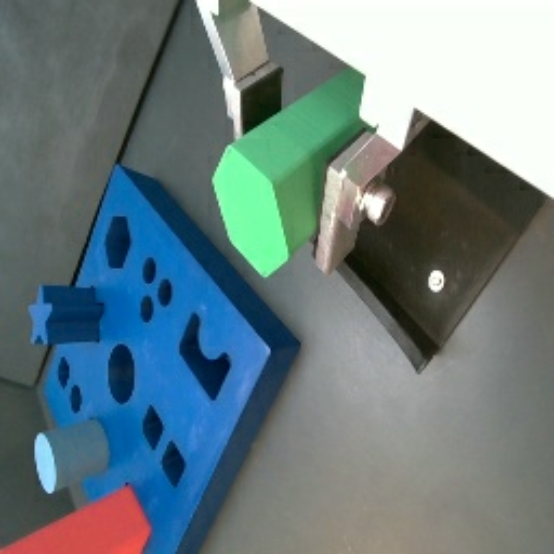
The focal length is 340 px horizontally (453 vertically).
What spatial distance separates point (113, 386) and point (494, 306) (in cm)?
33.2

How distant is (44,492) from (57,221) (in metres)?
0.263

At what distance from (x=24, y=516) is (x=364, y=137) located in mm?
515

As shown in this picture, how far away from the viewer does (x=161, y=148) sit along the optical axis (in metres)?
0.384

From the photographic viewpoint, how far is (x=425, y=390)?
0.762 ft

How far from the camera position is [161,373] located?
297mm

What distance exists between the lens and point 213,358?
0.876 ft

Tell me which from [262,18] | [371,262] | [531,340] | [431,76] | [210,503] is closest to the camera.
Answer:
[431,76]

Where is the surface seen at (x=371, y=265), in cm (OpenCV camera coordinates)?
(7.4, -0.8, 24.8)

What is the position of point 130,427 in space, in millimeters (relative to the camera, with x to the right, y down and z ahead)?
(-130, 104, 315)

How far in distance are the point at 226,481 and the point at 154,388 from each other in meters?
0.088

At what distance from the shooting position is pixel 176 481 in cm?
28.9

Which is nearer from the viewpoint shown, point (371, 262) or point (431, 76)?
point (431, 76)

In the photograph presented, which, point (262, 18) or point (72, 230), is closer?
point (262, 18)

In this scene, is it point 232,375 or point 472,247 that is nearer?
point 472,247

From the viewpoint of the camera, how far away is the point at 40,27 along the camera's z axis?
0.359 m

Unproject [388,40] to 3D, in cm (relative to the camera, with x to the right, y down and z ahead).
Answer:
(2.6, -3.9, 7.4)

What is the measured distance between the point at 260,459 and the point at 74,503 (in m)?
0.303

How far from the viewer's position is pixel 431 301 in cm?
22.6

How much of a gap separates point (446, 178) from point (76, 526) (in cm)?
33.5

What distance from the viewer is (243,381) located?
0.251 m

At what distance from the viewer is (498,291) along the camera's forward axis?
0.212 m

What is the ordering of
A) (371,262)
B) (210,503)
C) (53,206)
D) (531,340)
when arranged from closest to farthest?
(531,340)
(371,262)
(210,503)
(53,206)
